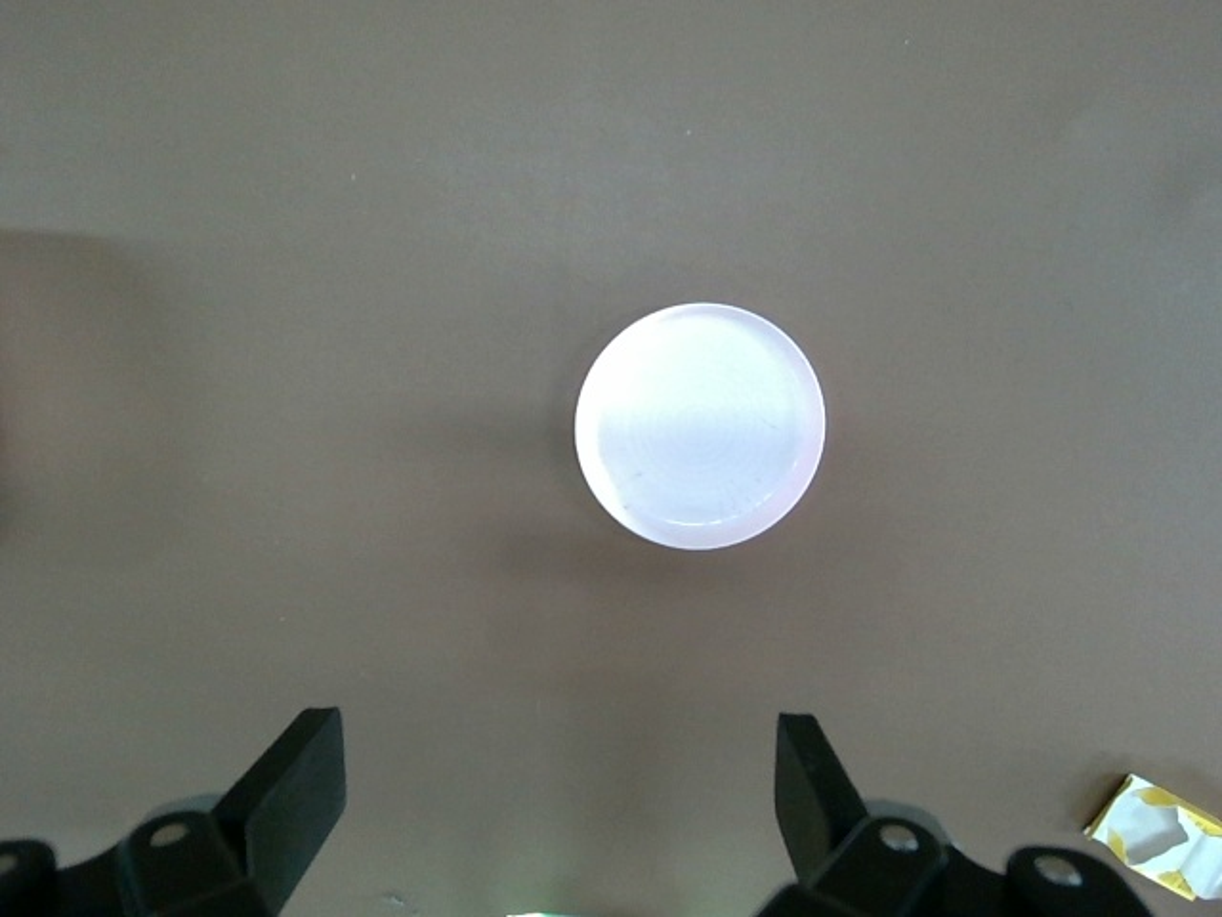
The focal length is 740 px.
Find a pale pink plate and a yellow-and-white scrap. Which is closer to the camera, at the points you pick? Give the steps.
Pale pink plate: pixel (701, 428), depth ≈ 56.4 cm
Yellow-and-white scrap: pixel (1156, 831), depth ≈ 63.1 cm
Comparison: 56.4 < 63.1
Answer: pale pink plate
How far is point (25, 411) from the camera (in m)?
0.565
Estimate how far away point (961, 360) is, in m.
0.554
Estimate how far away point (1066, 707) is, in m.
0.617
